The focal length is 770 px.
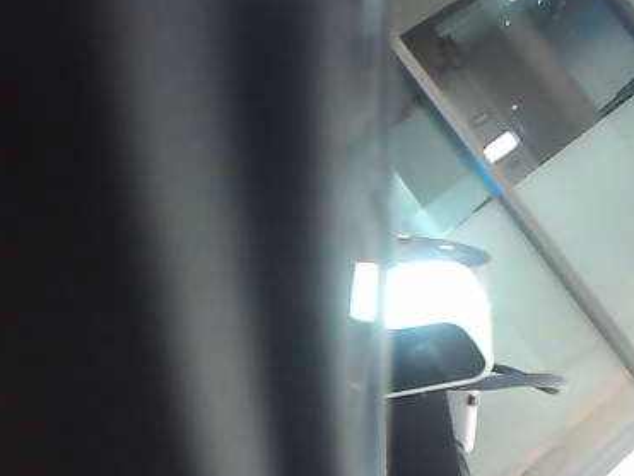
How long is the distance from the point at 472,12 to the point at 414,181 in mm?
808

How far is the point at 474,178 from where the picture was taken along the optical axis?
3241 mm

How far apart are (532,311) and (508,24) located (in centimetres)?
126.1

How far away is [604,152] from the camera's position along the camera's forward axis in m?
3.284

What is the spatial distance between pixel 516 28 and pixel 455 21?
0.277m

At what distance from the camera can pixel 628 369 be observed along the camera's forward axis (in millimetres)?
3114

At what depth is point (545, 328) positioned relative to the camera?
315.4cm

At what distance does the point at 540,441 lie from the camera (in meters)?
3.067

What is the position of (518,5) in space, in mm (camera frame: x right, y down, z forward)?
(887, -1026, 3376)

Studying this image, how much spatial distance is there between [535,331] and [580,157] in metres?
0.788

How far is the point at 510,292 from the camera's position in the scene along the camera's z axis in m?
3.174

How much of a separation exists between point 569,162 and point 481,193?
42.5cm

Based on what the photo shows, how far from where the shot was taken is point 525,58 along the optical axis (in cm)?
333.4

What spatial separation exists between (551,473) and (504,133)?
1430 millimetres

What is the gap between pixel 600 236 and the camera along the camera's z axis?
10.594 feet

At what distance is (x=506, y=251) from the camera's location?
3.196 metres

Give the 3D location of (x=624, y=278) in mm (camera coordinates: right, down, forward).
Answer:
(1315, 175, 3205)

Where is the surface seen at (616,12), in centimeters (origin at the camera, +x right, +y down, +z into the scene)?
(133.4, -101.2, 337.9)
